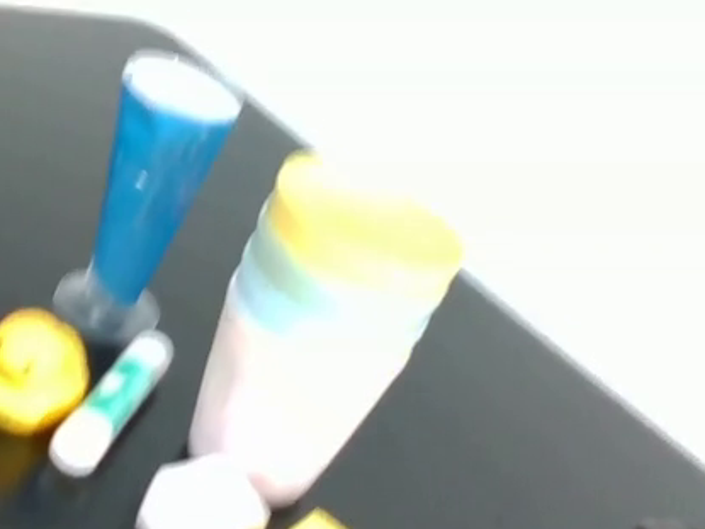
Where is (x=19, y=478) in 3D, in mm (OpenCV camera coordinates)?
(-124, 80, 373)

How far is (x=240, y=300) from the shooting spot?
375mm

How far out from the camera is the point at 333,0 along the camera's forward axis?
766 mm

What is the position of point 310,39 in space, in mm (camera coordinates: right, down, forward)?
(-33, -170, 787)

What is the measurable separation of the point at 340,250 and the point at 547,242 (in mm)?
379

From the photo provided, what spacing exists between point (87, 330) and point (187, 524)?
13.0 cm

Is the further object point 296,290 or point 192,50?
point 192,50

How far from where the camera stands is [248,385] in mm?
394

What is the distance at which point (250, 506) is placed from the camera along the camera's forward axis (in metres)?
0.37

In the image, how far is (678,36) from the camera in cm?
62.4

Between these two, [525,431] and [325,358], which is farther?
[525,431]

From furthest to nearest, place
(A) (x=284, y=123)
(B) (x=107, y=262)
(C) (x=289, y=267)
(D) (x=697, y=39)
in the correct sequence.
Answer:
(A) (x=284, y=123) → (D) (x=697, y=39) → (B) (x=107, y=262) → (C) (x=289, y=267)

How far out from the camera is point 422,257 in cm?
35.6

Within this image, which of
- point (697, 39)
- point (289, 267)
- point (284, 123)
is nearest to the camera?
point (289, 267)

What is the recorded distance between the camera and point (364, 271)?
0.34 meters

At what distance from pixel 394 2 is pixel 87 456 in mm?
451

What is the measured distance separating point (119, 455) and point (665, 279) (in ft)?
1.26

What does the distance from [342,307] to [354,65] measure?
1.482 ft

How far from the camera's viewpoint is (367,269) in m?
0.34

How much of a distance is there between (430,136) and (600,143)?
5.10 inches

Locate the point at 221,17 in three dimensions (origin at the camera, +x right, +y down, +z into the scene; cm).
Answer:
(-10.5, -19.7, 82.5)

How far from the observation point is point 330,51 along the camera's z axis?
78.0 cm
